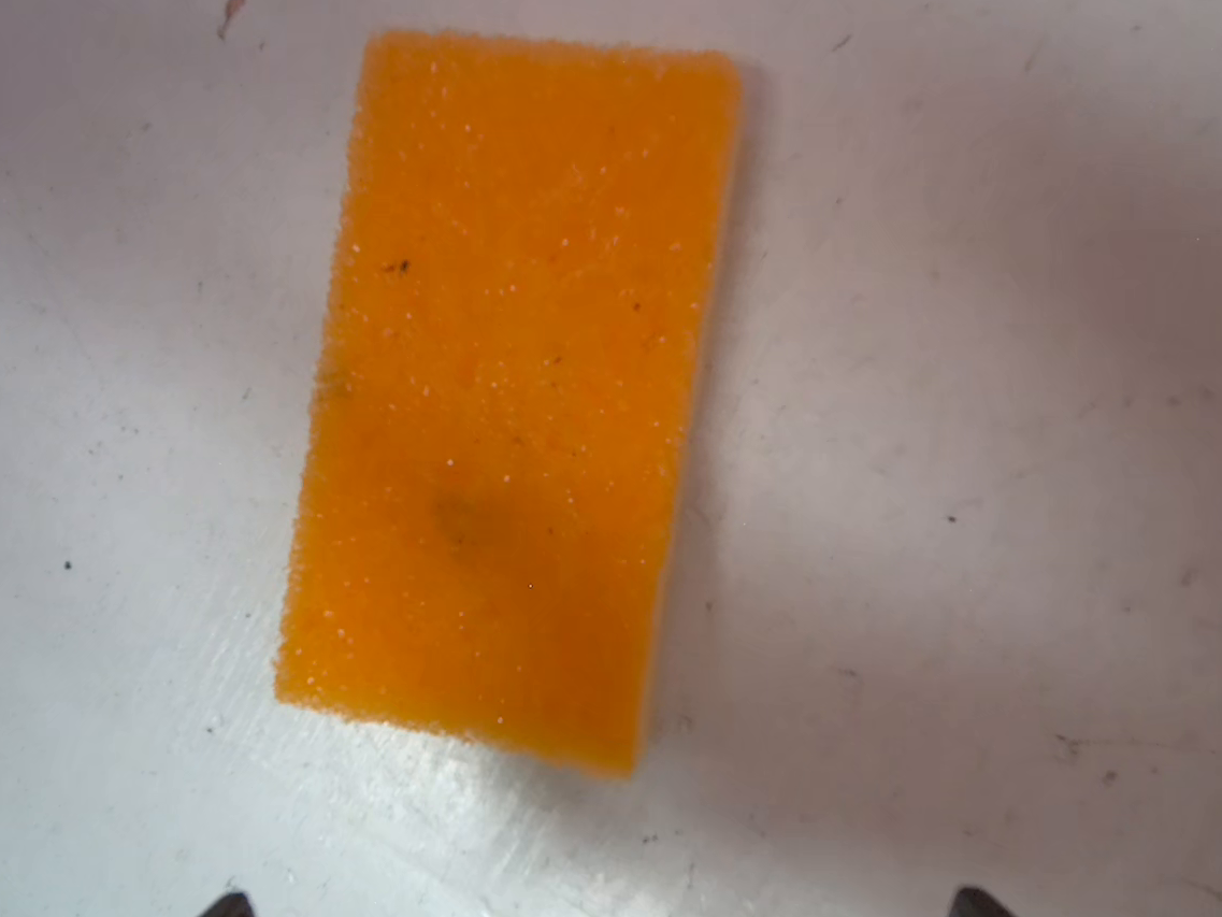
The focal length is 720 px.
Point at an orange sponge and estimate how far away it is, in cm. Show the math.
Location: (541, 160)
Edges: (321, 360), (687, 418)
Span in the image = √((687 - 321)² + (418 - 360)²) = 371 px
True span ≈ 6.7 cm
Distance = focal length × true span / span in the image = 720 × 6.7 / 371 = 13.0 cm
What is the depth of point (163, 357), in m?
0.158
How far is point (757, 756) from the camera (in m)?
0.138
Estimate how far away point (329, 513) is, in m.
0.132
